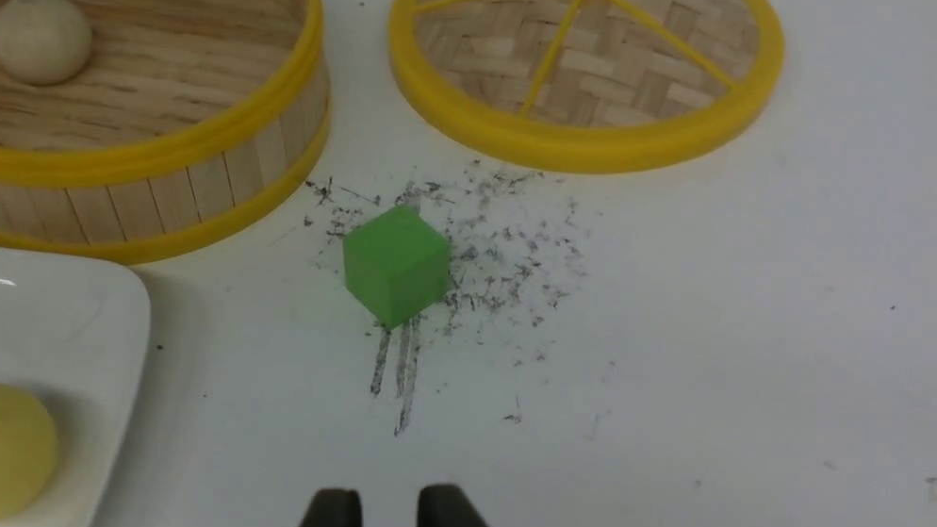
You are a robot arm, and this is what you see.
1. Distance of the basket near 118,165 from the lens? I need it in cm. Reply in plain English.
The camera is separated from the basket near 118,165 by 36.8 centimetres.
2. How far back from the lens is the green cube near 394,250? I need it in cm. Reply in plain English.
The z-distance from the camera to the green cube near 394,250 is 36.6 centimetres.
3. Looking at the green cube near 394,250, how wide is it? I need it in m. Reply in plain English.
The physical width of the green cube near 394,250 comes out to 0.050 metres.
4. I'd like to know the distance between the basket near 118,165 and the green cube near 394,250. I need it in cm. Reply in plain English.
The direct distance between the basket near 118,165 and the green cube near 394,250 works out to 12.4 centimetres.
